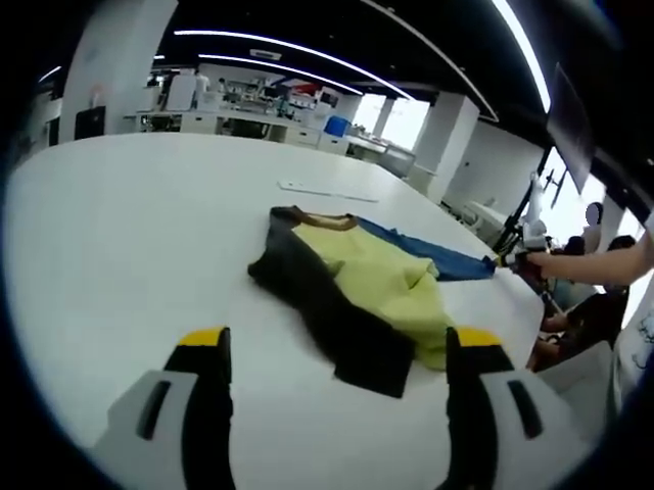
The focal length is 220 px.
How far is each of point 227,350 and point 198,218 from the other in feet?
0.883

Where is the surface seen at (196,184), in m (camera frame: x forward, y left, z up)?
(0.373, 0.295, 0.115)

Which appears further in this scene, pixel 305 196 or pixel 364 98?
pixel 364 98

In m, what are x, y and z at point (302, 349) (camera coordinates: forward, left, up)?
(0.184, 0.032, -0.106)

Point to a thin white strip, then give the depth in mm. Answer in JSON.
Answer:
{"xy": [327, 193], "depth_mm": 548}

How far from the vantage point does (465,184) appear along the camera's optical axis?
15.042ft

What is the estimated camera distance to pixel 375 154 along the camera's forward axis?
3.186 metres

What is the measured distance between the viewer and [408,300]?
216 millimetres

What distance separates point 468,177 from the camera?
4.492 meters

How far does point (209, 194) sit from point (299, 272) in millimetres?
275

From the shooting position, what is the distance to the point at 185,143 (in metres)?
0.577

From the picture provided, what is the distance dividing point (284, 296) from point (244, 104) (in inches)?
165.59

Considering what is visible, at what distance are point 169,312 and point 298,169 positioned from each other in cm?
57.2

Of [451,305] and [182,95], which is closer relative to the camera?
[451,305]

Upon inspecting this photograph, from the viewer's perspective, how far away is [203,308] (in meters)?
0.178

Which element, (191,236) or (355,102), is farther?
(355,102)

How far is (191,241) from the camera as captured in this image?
24.4 cm

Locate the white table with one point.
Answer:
(133, 224)

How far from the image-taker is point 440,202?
4.977m
